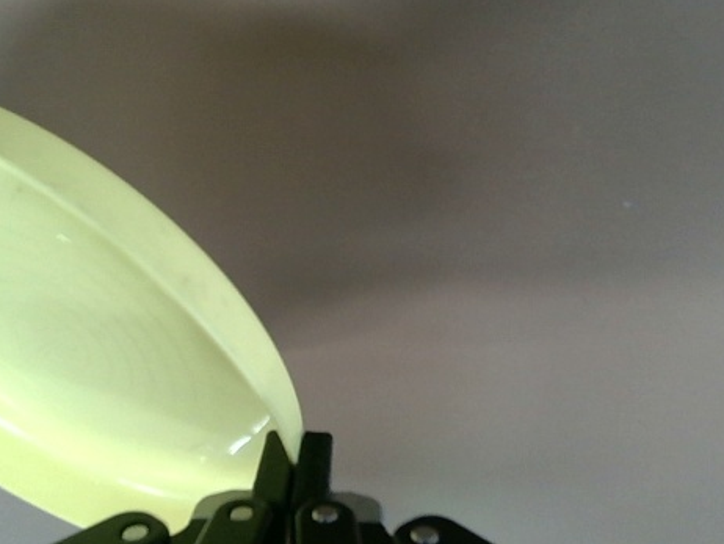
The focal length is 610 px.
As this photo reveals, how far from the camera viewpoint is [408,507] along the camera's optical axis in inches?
16.71

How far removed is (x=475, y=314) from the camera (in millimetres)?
301

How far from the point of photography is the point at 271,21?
0.211 meters

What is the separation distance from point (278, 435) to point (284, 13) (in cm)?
14.4

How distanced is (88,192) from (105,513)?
0.441 feet

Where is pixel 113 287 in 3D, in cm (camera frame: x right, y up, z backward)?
(-6.4, -0.4, -15.5)

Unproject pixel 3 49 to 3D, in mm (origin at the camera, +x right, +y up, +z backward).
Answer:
(-136, 85, -221)

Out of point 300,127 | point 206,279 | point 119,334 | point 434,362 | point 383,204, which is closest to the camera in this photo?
point 206,279

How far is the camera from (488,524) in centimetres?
43.4

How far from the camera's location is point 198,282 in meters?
0.124

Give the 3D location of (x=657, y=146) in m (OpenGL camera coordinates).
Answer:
(0.116, 0.049, -0.238)

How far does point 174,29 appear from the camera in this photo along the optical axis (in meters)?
0.214

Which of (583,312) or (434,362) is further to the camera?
(434,362)

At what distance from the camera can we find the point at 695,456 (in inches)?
14.52

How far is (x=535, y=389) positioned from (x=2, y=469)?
254 mm

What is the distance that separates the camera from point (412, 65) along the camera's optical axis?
220 millimetres

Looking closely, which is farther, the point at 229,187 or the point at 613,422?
the point at 613,422

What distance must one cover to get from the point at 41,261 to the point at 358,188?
134mm

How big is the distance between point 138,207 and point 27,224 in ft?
0.154

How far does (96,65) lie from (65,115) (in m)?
0.028

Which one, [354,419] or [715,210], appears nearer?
[715,210]

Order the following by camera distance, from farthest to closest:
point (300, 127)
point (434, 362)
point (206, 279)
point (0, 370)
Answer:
point (434, 362) → point (300, 127) → point (0, 370) → point (206, 279)

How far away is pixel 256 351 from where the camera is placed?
135 mm
